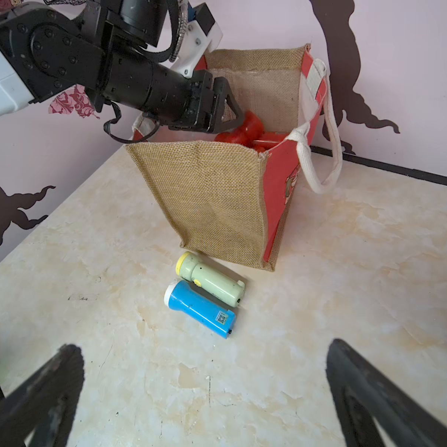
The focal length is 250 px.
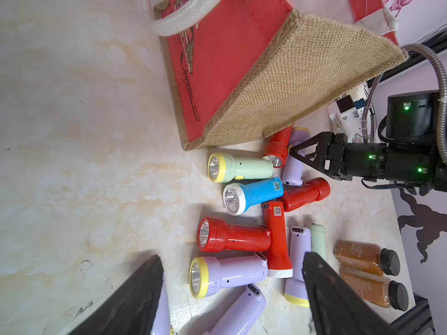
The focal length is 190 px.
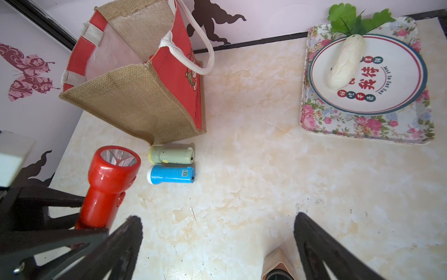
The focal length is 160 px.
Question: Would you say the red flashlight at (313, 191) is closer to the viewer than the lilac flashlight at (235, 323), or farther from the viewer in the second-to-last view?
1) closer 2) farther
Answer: 2)

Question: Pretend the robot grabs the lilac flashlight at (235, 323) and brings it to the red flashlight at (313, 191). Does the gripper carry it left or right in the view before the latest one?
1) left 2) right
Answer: 2)

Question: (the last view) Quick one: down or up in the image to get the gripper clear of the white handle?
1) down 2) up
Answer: 1)

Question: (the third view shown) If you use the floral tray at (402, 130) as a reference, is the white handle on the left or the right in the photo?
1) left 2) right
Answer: 1)

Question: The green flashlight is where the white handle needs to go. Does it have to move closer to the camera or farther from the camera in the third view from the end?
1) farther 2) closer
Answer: 1)

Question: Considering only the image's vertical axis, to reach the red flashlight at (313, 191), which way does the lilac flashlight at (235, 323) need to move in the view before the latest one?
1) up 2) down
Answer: 1)

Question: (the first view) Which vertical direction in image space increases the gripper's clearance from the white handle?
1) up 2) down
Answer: 2)

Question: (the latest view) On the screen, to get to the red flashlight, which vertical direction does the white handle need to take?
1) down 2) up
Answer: 1)

